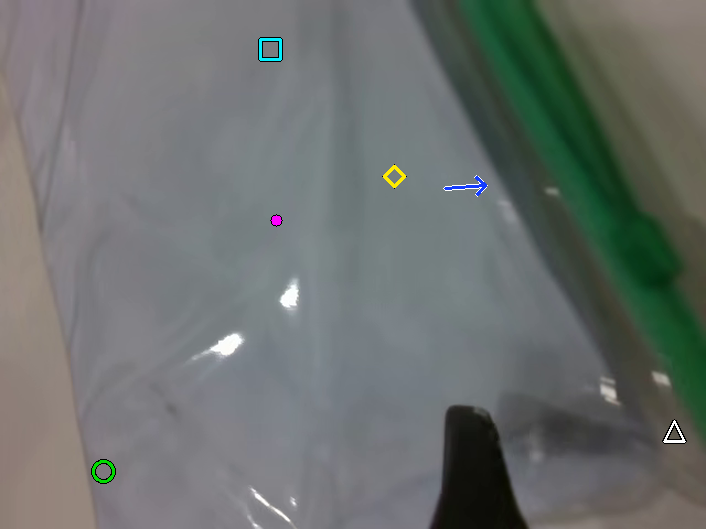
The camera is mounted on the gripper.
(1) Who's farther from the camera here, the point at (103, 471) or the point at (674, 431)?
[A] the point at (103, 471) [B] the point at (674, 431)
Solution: A
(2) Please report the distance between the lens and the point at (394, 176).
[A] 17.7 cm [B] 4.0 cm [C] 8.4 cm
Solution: A
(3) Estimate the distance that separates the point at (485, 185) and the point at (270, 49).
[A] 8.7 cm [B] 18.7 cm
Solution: A
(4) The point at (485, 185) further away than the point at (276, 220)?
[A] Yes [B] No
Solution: B
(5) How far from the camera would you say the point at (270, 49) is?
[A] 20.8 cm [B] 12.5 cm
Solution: A
